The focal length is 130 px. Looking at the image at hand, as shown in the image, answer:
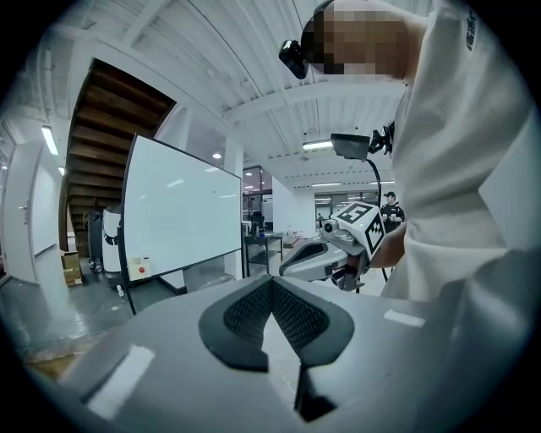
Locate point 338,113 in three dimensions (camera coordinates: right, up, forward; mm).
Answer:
(1156, 1685, 1654)

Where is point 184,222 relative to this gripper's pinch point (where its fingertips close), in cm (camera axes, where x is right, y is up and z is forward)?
(-64.1, -1.2, 73.8)

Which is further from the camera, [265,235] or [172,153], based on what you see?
[265,235]

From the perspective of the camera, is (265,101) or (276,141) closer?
(265,101)

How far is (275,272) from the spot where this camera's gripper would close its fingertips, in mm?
2768

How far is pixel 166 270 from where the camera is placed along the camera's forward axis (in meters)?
0.669

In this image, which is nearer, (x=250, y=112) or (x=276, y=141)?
(x=250, y=112)

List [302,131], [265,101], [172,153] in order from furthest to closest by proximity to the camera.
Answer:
[302,131] > [265,101] > [172,153]

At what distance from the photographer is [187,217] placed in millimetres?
872

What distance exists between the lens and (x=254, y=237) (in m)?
2.347

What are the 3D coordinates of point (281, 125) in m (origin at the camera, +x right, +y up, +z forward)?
(0.230, 1.648, 2.087)

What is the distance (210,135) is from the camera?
233.6 cm

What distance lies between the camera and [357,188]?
4.194 m

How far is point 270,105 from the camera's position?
1399mm

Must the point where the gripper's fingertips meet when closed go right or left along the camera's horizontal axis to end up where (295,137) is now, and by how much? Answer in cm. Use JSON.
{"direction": "right", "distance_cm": 54.2}

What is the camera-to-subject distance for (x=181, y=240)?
2.656ft

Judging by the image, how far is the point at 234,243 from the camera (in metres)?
1.402

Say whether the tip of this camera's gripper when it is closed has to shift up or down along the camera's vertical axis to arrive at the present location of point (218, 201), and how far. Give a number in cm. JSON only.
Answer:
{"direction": "up", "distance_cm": 17.5}

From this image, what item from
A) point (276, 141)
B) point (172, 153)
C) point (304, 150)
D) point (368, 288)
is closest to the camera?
point (172, 153)

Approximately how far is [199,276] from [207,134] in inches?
107.93

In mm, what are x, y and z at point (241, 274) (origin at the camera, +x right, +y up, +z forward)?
(-451, -967, 1899)

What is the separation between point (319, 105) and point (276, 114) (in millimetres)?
698

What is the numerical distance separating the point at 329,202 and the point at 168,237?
15.918 ft

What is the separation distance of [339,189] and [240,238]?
4.303m

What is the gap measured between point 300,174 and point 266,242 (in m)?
3.018

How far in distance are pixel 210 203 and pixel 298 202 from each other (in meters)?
4.086

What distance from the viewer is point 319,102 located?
4.905ft
